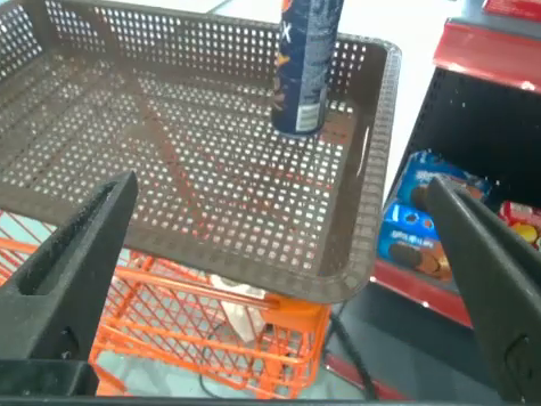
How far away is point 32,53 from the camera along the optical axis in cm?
51.8

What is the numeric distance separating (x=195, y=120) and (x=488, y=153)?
523 millimetres

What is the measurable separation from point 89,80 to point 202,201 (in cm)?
28.0

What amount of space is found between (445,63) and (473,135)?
0.347 meters

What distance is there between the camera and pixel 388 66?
0.413 meters

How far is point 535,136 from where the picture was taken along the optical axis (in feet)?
2.049

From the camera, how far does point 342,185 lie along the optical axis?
0.387 meters

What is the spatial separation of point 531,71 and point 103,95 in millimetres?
478

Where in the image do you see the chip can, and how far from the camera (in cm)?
(303, 66), 36.7 cm

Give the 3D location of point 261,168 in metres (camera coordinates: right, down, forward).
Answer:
(-0.011, -0.037, 0.404)

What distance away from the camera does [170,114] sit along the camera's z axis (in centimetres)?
46.0

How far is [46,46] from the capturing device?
1.755 ft

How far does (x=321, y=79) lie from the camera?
38.3cm

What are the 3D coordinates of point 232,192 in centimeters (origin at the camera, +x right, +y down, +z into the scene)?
(-3.9, -1.1, 38.0)

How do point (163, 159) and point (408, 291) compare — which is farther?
point (408, 291)

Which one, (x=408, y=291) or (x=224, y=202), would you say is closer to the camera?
(x=224, y=202)

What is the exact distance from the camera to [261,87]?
508 millimetres
